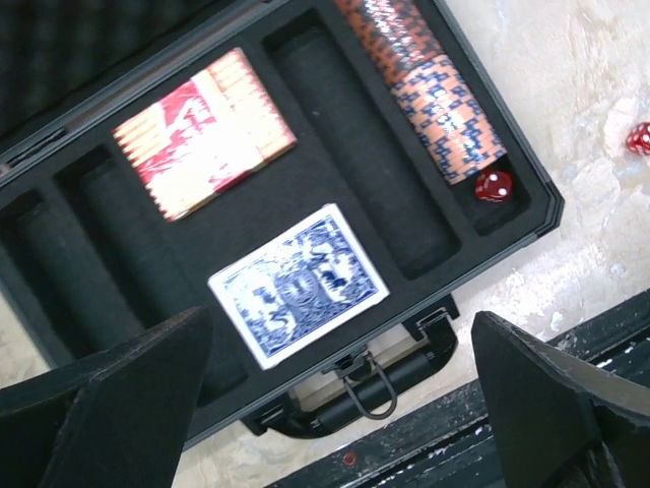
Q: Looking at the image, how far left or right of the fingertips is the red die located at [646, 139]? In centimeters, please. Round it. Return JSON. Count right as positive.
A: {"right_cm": 20}
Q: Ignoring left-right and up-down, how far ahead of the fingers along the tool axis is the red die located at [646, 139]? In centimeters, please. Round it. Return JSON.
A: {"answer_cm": 17}
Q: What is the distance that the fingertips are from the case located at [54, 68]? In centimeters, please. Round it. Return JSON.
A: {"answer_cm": 25}
